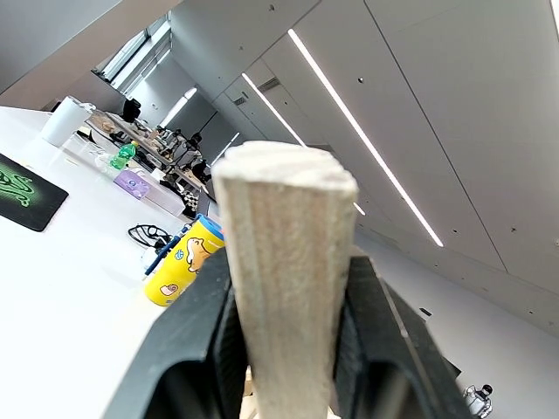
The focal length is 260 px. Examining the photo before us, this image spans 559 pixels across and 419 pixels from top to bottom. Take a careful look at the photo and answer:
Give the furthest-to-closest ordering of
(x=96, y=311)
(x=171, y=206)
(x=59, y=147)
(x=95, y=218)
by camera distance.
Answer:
(x=171, y=206) > (x=59, y=147) > (x=95, y=218) > (x=96, y=311)

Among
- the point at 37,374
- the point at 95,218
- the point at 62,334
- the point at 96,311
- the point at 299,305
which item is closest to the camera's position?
the point at 299,305

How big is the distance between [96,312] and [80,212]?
362 mm

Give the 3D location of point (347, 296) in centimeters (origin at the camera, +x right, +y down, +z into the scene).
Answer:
(1.5, 1.7, 6.4)

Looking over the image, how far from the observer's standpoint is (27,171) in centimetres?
64.1

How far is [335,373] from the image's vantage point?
0.232 feet

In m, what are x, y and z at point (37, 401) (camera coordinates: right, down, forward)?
(-0.253, 0.176, 0.264)

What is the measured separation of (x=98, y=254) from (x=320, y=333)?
2.139 feet

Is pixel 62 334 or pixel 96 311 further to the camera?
pixel 96 311

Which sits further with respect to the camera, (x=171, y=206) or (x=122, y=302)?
(x=171, y=206)

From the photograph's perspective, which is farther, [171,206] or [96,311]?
[171,206]

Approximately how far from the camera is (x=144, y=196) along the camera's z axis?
1.210m

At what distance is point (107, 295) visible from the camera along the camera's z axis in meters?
0.482

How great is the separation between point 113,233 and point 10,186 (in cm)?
22.1

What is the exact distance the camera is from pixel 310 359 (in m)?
0.071

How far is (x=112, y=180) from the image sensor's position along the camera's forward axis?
42.00 inches

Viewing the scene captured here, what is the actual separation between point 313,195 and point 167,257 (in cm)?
58.7

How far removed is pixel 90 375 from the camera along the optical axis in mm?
331

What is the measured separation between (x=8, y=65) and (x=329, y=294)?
94.93 inches

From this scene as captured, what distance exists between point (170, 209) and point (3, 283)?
3.170ft

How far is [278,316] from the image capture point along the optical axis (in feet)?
0.215

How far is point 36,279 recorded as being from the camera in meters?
0.395

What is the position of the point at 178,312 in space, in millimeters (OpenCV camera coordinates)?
(-24, 19, 61)
